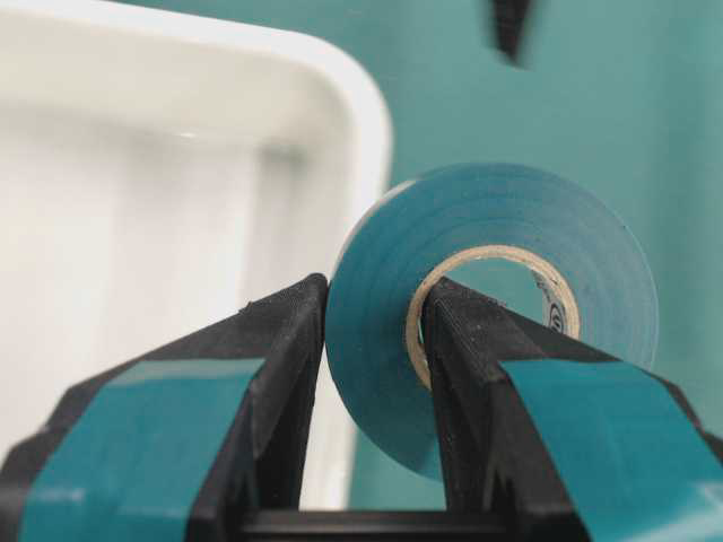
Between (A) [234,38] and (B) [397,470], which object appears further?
(B) [397,470]

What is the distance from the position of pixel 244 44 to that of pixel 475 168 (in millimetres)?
97

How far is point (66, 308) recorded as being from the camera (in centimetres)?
23.2

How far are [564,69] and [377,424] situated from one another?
0.552 feet

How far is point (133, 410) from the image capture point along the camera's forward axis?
7.9cm

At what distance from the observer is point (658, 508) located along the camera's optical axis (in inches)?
2.53

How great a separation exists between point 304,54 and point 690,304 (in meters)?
0.155

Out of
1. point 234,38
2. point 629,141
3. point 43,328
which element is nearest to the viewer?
point 234,38

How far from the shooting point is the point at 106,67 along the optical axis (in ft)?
0.705

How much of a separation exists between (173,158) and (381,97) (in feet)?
0.242

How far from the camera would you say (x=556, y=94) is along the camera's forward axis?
0.829ft

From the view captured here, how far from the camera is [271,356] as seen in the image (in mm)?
100

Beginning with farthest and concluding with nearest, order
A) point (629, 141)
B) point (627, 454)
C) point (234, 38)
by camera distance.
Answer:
point (629, 141) → point (234, 38) → point (627, 454)

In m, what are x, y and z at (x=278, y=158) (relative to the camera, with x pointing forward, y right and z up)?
(0.241, -0.024, 0.036)

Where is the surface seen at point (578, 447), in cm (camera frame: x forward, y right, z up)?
(7.3, 2.3, -1.8)

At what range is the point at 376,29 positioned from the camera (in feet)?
0.825

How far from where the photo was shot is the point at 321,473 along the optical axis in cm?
18.5

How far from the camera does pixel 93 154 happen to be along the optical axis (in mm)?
238

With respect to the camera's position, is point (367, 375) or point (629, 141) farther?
point (629, 141)

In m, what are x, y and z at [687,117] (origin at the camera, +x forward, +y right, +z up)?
(0.254, 0.120, 0.053)

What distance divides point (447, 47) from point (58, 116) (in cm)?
13.5

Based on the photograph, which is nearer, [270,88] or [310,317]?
[310,317]
